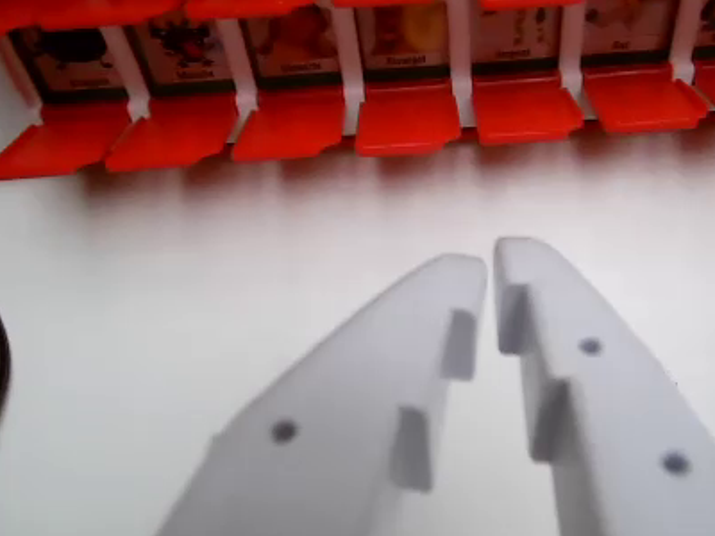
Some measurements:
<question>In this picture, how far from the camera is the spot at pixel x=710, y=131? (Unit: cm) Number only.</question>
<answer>17.9</answer>
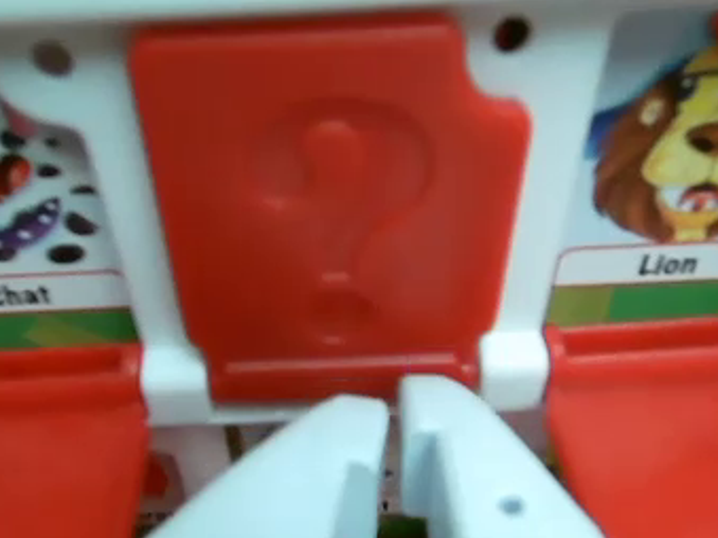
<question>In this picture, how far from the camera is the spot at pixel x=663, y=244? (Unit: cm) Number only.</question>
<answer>7.0</answer>
